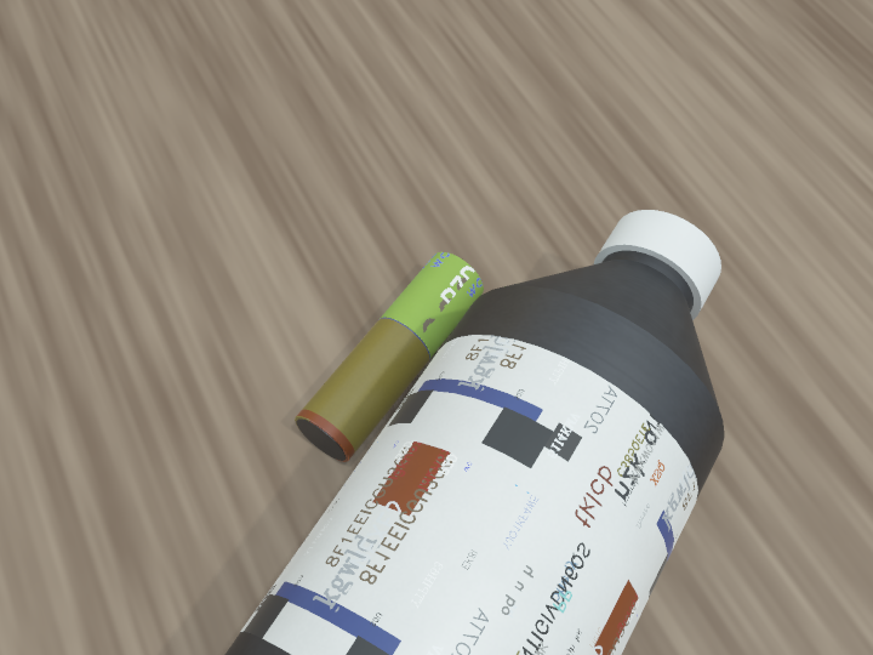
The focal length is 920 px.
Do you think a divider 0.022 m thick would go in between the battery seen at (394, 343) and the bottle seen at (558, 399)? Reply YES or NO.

NO

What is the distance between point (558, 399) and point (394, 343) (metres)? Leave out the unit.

0.075

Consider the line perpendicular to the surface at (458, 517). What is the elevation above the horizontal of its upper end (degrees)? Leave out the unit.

81

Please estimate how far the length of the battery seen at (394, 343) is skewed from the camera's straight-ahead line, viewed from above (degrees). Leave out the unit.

35

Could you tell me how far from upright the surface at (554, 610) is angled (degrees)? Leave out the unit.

58

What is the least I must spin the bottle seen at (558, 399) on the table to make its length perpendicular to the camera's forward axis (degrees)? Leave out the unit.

58

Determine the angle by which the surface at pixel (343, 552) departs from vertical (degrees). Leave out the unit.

54

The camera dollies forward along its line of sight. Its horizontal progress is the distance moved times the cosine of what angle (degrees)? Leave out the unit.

59

